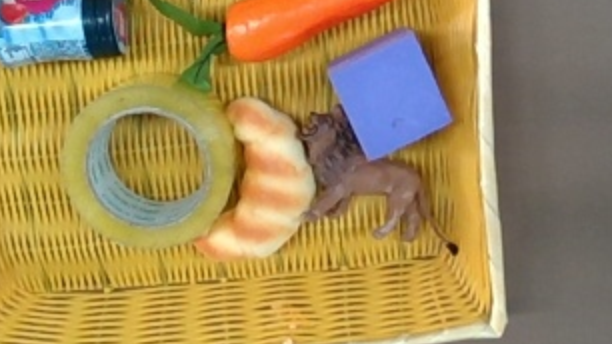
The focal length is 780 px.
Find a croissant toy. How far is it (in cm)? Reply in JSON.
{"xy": [265, 181], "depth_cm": 51.8}
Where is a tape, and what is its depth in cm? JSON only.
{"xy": [147, 167], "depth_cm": 55.4}
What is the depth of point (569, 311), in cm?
58.0
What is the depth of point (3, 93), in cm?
54.1
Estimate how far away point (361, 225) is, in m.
0.560
